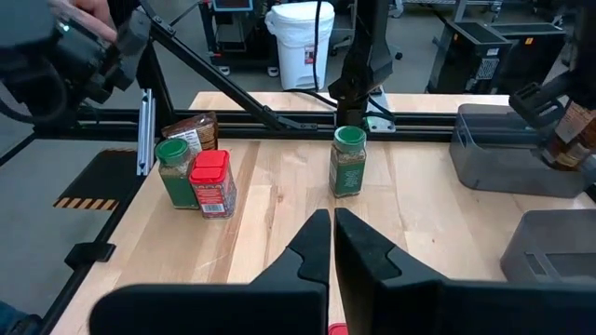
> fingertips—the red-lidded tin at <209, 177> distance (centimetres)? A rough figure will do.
32
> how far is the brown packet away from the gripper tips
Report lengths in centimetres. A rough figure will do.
37
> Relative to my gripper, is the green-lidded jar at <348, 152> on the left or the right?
right
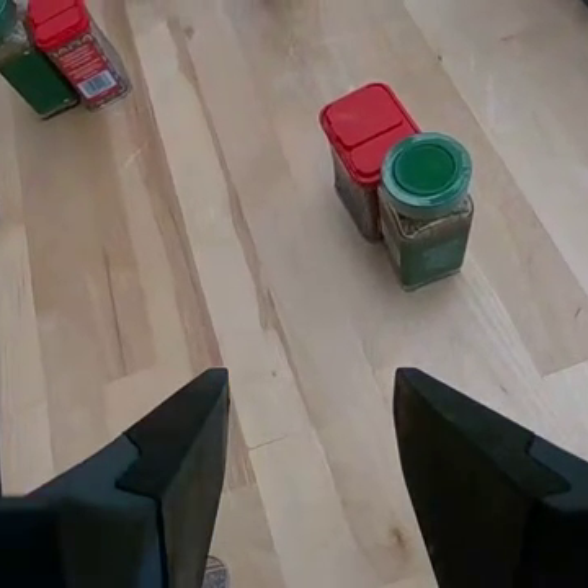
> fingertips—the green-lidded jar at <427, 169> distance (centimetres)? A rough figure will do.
19
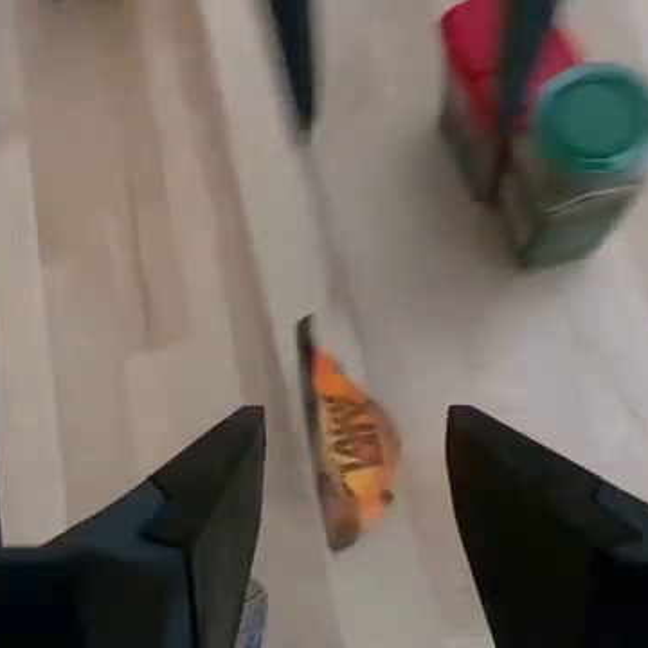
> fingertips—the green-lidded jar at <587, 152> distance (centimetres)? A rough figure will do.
15
